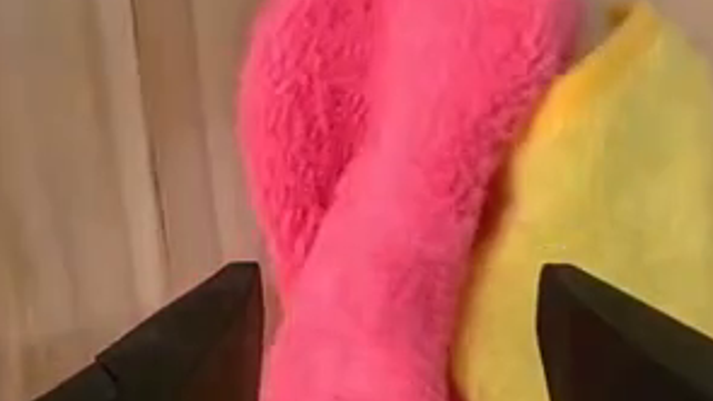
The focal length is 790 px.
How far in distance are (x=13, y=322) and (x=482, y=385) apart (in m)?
0.103

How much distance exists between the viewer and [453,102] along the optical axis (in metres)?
0.139

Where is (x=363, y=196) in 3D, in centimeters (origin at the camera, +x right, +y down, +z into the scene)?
(0.1, -0.1, 14.3)

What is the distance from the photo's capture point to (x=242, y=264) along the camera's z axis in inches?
4.05

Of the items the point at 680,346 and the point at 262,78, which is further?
the point at 262,78

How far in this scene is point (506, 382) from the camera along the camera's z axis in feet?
0.467

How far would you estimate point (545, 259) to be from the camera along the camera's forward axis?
0.140 meters

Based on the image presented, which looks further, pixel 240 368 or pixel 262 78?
pixel 262 78

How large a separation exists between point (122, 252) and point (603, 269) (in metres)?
0.101

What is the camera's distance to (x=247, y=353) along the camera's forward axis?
3.59 inches

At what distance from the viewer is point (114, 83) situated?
0.525 feet

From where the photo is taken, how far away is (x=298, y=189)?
0.151m

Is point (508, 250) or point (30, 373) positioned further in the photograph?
point (30, 373)

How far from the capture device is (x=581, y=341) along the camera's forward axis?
0.092 meters

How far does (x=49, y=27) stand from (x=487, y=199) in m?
0.092

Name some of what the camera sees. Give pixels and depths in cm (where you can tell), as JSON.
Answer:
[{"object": "yellow towel", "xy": [697, 283]}, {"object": "pink towel", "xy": [383, 213], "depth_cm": 14.0}]

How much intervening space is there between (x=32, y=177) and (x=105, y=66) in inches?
1.12

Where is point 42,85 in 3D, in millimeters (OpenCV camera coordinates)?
(-64, -23, 157)
